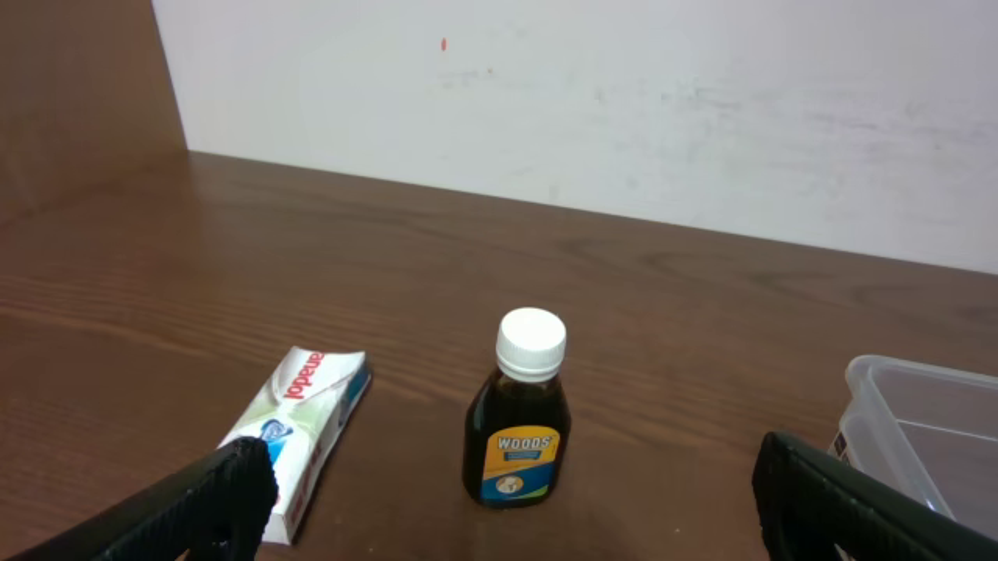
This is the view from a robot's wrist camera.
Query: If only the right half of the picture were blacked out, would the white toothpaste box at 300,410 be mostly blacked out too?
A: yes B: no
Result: B: no
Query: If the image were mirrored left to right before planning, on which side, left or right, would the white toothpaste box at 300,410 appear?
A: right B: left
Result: A: right
